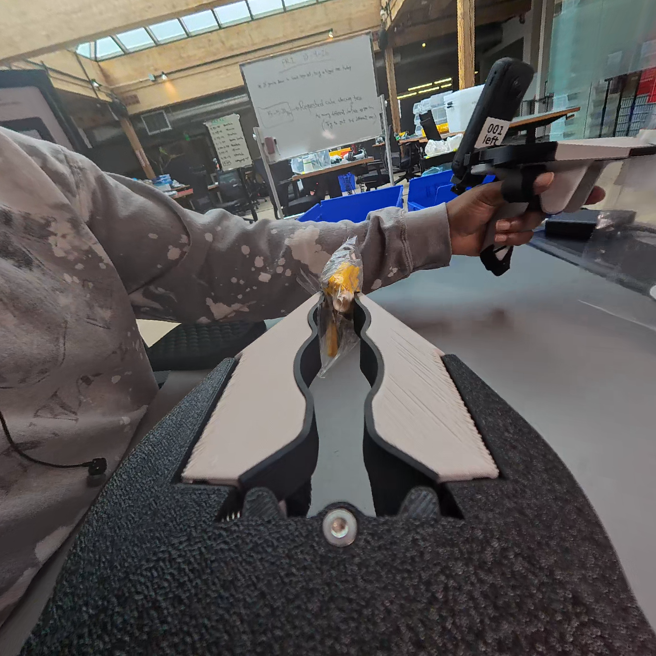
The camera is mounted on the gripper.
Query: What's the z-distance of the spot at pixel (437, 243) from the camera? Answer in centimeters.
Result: 36.5 cm
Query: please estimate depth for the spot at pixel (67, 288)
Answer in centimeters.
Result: 30.4 cm
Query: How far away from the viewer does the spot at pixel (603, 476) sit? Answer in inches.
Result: 7.4 in
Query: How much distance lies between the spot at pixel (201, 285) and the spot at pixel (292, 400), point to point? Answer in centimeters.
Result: 36.6 cm
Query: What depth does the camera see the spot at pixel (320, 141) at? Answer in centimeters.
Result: 232.2 cm
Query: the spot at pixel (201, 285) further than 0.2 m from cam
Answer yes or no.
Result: Yes
